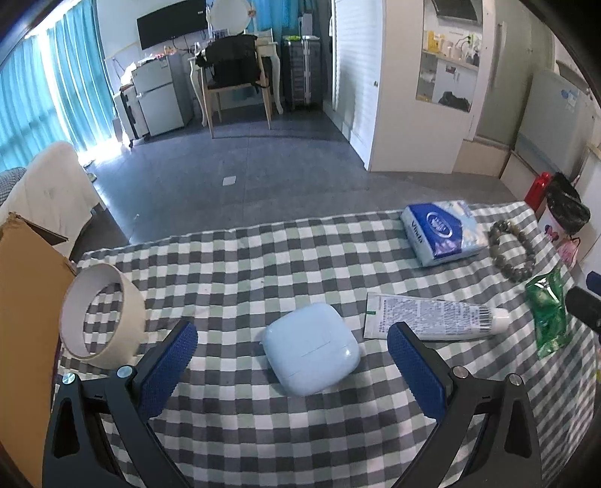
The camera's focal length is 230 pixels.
[request] Give me the range from the camera to the checked cloth at [244, 270].
[reply] Roughly 0.170 metres
[request] the point at [381, 358] or the blue tissue pack at [440, 233] nearer to camera
[reply] The point at [381, 358]
[request] Depth ordering question: the point at [174, 155] in front of the tape roll at [101, 312] relative to the camera? Reply YES or NO.
[reply] NO
[request] How far off is the point at [219, 144] from whoever took this picture?
[reply] Roughly 1.452 metres
